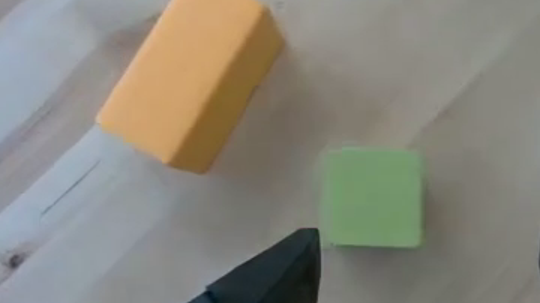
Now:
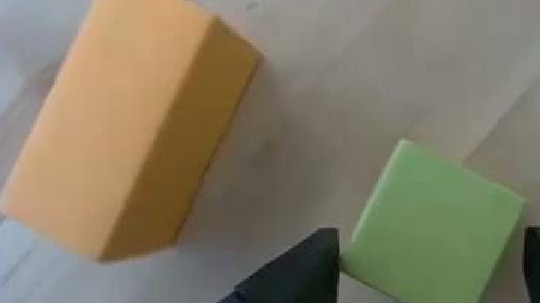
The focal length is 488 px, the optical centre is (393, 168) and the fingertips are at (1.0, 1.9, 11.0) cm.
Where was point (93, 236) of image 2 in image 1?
[166, 147]
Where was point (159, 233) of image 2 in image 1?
[204, 156]
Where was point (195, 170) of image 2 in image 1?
[233, 117]
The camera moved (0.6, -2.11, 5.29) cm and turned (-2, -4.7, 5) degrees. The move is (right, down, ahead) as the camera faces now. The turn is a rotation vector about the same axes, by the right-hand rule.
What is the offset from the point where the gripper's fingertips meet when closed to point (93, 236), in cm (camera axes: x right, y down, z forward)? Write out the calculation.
Match in image 1: (166, 147)
Lens distortion: small
Without the rotation = (166, 147) rotated by (2, 4.7, -5) degrees = (211, 148)
Disparity in x = 211 − 93 = 118 px
Pixels from centre = 211 − 393 = -182 px
Depth = (focal length × move right − pixels from centre × move ahead) ÷ disparity = (488 × 0.6 − (-182) × 5.29) ÷ 118 = (292.8 − (-962.78)) ÷ 118 = 1255.58 ÷ 118 = 10.6 cm
Right of the camera = (x − centre x) × depth ÷ focal length = (93 − 393) × 10.6 ÷ 488 = -6.5 cm
Down from the camera = (y − centre y) × depth ÷ focal length = (236 − 168) × 10.6 ÷ 488 = 1.5 cm
From the fingertips = (right, down, depth) − fingertips = (-6.5, 1.5, 10.6) − (1.0, 1.9, 11.0) = (-7.5, -0.4, -0.4) cm
If I closed now, would that point be between the fingertips? no
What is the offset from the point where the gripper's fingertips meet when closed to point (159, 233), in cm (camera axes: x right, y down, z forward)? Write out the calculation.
Match in image 1: (204, 156)
Lens distortion: small
Without the rotation = (204, 156) rotated by (2, 4.7, -5) degrees = (247, 154)
Disparity in x = 247 − 159 = 88 px
Pixels from centre = 247 − 393 = -146 px
Depth = (focal length × move right − pixels from centre × move ahead) ÷ disparity = (488 × 0.6 − (-146) × 5.29) ÷ 88 = (292.8 − (-772.34)) ÷ 88 = 1065.14 ÷ 88 = 12.1 cm
Right of the camera = (x − centre x) × depth ÷ focal length = (159 − 393) × 12.1 ÷ 488 = -5.8 cm
Down from the camera = (y − centre y) × depth ÷ focal length = (233 − 168) × 12.1 ÷ 488 = 1.6 cm
From the fingertips = (right, down, depth) − fingertips = (-5.8, 1.6, 12.1) − (1.0, 1.9, 11.0) = (-6.8, -0.3, 1.1) cm
If I closed now, would that point be between the fingertips? no
